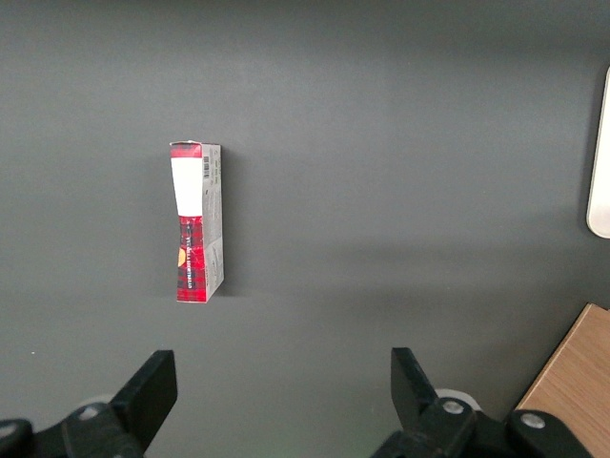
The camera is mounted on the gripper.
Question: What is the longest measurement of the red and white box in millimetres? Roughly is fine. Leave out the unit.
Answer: 208

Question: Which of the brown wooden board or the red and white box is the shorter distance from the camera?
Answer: red and white box

